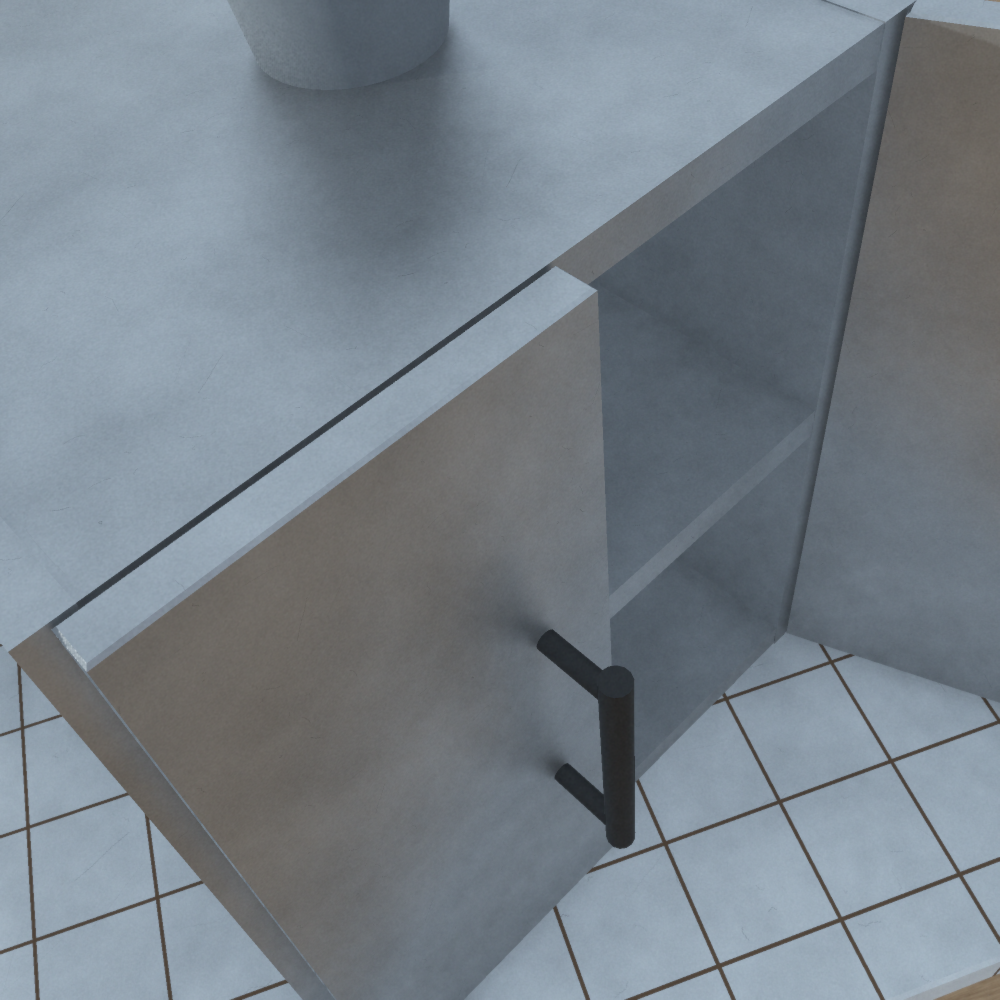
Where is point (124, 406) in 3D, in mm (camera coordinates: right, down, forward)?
(-86, -21, 257)

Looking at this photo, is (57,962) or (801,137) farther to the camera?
(57,962)

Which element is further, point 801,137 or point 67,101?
point 801,137

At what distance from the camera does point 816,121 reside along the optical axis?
0.37m

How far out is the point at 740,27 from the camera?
0.33 meters

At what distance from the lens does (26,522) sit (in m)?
0.24

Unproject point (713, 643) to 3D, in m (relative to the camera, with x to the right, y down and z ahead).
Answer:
(0.110, 0.074, 0.580)

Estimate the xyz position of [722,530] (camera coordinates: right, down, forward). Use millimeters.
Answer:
(112, 15, 564)

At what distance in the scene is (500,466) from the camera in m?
0.28

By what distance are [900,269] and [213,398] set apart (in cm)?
25.5

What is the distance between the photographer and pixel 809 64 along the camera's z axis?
31.6cm

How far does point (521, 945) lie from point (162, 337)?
0.35 m

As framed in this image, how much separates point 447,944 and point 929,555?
26.6 centimetres

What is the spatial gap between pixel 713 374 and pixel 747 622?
16.8cm

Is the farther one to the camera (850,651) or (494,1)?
(850,651)

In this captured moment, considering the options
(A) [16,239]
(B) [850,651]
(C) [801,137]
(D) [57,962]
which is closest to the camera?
(A) [16,239]

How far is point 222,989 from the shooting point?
0.51 m

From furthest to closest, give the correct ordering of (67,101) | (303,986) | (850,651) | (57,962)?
(850,651)
(57,962)
(303,986)
(67,101)

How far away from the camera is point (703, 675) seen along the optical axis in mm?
569

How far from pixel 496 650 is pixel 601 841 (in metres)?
0.22

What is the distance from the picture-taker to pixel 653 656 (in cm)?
57.9

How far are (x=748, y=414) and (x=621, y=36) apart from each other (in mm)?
172

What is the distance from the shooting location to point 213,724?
252 mm
